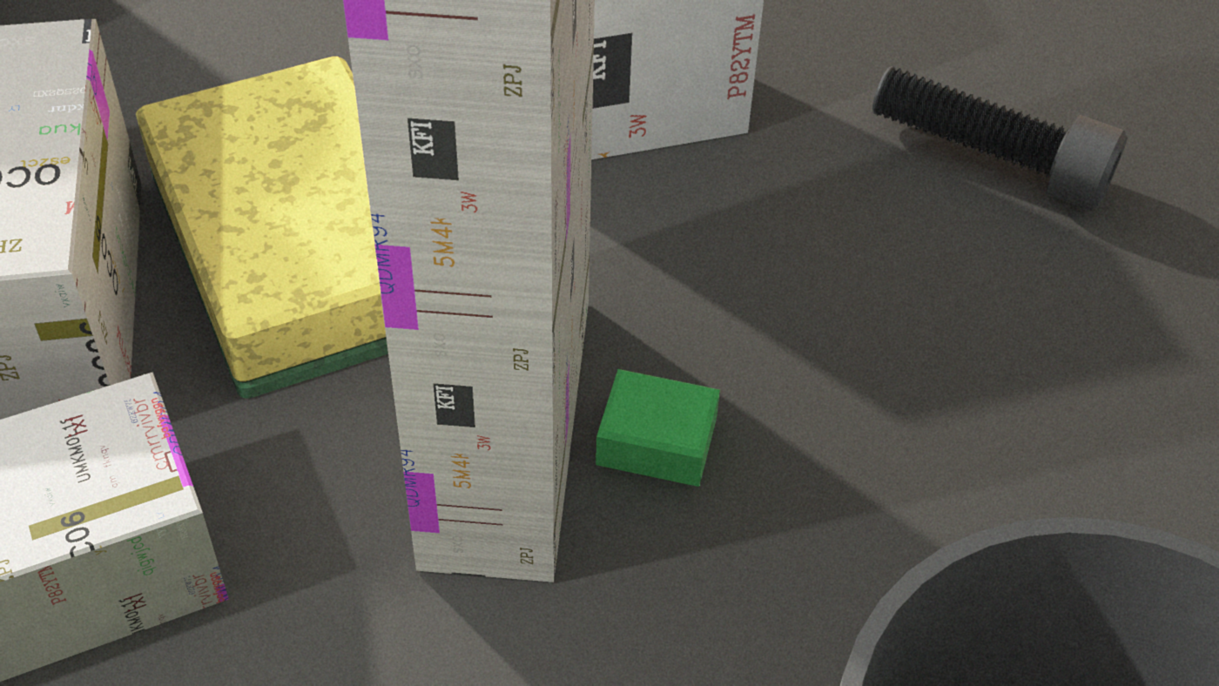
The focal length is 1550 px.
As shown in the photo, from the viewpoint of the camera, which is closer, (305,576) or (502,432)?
(502,432)

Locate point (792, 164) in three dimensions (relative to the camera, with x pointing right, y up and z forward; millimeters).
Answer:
(55, 54, 469)

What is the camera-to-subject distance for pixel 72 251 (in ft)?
1.16

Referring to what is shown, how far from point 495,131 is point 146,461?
13.2cm

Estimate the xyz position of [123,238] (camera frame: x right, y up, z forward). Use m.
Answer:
(-0.131, 0.028, 0.417)

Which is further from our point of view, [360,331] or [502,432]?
[360,331]

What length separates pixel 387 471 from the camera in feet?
1.28

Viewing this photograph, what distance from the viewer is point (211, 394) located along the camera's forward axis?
1.328 ft

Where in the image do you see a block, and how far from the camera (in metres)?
[657,427], 0.383 metres

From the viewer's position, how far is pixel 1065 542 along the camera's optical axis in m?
0.25

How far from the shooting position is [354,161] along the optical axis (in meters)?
0.43

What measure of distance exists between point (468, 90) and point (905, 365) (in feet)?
0.64

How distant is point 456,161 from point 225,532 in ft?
0.49

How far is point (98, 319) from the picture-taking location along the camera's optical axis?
374mm

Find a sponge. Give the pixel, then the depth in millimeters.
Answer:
[273,220], 410 millimeters

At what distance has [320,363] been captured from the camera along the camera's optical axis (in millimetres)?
406

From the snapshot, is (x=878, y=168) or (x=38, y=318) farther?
(x=878, y=168)

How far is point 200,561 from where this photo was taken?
0.35 m

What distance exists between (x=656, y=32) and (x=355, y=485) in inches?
6.03
